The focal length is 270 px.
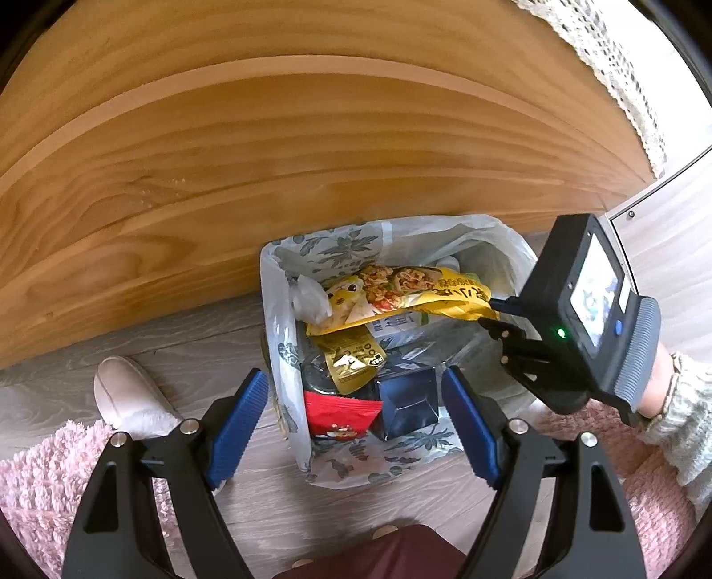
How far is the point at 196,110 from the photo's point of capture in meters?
0.076

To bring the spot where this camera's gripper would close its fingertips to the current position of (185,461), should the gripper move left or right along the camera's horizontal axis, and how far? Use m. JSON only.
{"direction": "left", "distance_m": 0.050}

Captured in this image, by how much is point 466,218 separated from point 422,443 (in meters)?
0.216

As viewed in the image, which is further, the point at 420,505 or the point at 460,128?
the point at 420,505

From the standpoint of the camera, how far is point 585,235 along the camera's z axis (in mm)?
113

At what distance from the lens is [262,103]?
8.8 cm

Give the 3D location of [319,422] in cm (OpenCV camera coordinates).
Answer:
(-3.0, 10.7, 22.3)

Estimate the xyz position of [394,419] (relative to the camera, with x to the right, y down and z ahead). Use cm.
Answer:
(3.8, 10.8, 23.2)

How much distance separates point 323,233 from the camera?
219 mm

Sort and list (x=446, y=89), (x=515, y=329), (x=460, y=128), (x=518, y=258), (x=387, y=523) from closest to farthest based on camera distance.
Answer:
(x=446, y=89) → (x=460, y=128) → (x=515, y=329) → (x=518, y=258) → (x=387, y=523)

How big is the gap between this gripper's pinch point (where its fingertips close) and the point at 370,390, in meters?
0.115

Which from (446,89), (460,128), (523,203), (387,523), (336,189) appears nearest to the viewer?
(446,89)

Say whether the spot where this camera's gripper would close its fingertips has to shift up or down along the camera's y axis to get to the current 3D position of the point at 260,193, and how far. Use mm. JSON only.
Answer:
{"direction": "up", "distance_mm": 99}

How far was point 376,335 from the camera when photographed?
1.006 ft

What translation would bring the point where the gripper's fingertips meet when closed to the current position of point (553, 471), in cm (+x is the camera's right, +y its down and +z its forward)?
(6.5, 2.0, -7.3)

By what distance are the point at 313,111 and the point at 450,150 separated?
102 mm

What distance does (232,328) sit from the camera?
14.23 inches

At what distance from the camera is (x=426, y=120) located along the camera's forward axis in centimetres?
12.4

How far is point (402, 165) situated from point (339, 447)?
0.793 feet

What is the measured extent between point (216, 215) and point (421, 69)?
0.142m

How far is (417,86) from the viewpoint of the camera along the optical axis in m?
0.098

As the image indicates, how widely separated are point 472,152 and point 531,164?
89mm

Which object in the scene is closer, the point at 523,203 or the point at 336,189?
the point at 336,189

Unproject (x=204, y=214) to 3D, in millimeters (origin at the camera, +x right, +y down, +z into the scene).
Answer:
(-92, -53, 144)

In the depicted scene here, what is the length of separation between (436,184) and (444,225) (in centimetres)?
5.6

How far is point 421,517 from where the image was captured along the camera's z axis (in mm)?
341

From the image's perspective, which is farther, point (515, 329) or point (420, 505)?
point (420, 505)
